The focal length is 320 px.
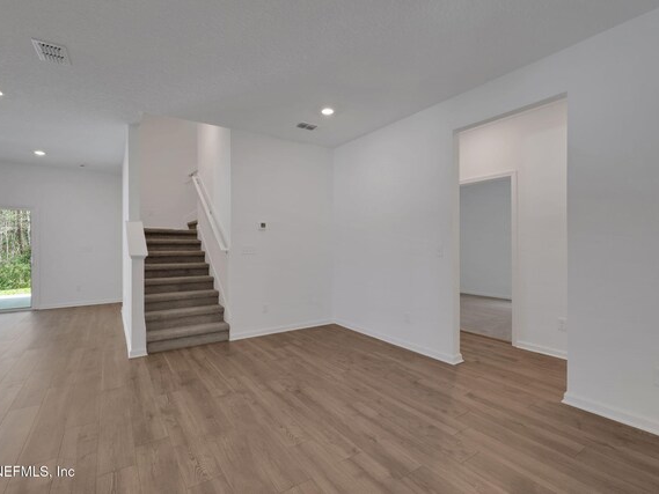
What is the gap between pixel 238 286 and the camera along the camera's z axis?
4332mm

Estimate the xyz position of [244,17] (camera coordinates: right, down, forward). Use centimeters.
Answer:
(-56, -152, 212)

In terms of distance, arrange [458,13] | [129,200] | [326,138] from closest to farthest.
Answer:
[458,13], [129,200], [326,138]

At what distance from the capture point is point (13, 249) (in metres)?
5.84

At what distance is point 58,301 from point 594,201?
836 cm

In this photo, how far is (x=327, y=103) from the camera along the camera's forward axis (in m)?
3.51

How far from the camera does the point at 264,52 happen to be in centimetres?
251

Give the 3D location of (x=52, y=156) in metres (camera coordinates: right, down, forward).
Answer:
(-4.84, -1.58, 5.45)

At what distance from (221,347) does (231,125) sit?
284 centimetres

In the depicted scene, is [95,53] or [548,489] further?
[95,53]

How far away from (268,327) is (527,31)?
4.16 m

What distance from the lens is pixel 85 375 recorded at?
120 inches

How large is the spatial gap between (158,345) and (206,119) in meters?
2.80

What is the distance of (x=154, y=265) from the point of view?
4670 mm

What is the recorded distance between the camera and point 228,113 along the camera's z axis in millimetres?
3756

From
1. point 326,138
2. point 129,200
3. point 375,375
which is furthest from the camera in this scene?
point 326,138

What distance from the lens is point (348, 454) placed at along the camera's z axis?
6.45ft

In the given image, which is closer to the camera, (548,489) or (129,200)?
(548,489)

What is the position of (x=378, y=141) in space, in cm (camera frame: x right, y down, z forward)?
(65, -142, 439)

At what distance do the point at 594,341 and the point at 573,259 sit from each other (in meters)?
0.63

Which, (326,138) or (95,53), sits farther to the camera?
(326,138)

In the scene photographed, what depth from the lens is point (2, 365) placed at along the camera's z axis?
3.25 m

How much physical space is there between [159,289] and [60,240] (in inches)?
136
